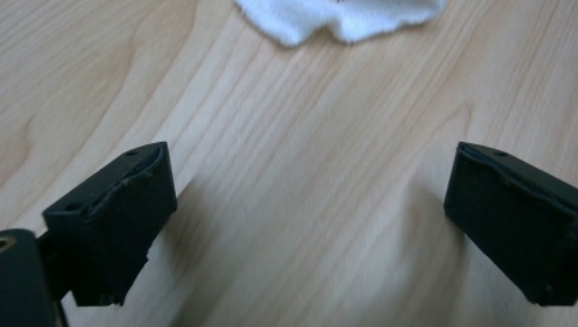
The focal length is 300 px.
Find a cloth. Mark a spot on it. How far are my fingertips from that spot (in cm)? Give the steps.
Where the fingertips would meet: pixel (315, 168), depth ≈ 11.2 cm
Cloth: pixel (288, 19), depth ≈ 13.0 cm
Forward = object depth − fingertip depth = 13.0 − 11.2 = 1.8 cm
Right of the fingertips ≈ -1.0 cm
Down from the fingertips ≈ -6.5 cm
Straight-line distance = √(forward² + right² + down²) = √(1.8² + (-1.0)² + (-6.5)²) = 6.8 cm
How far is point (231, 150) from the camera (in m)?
0.105
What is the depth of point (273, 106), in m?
0.112
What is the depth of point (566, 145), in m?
0.106
